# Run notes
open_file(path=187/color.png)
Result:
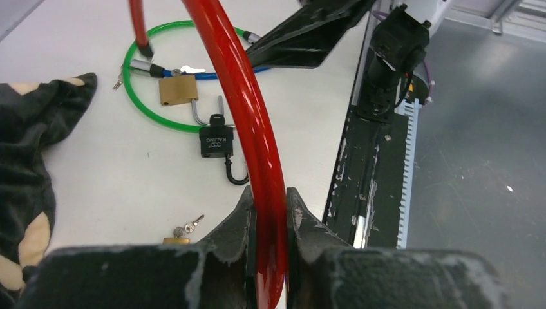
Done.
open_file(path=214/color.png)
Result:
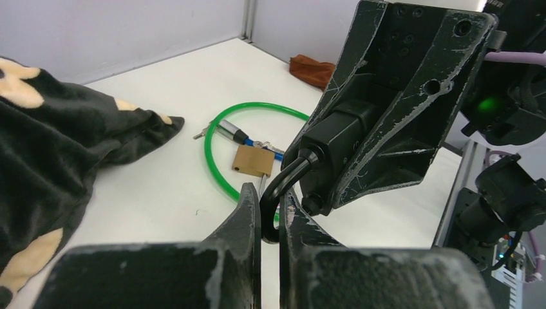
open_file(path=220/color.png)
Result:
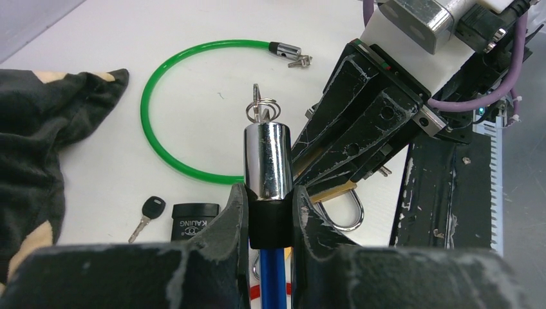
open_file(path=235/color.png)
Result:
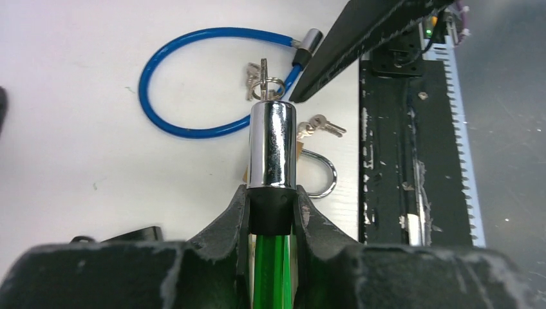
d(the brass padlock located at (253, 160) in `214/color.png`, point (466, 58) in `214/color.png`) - 373 millimeters
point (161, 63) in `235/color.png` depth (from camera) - 393 millimeters
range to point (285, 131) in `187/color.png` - 503 millimeters
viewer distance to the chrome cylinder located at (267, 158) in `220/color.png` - 133 millimeters
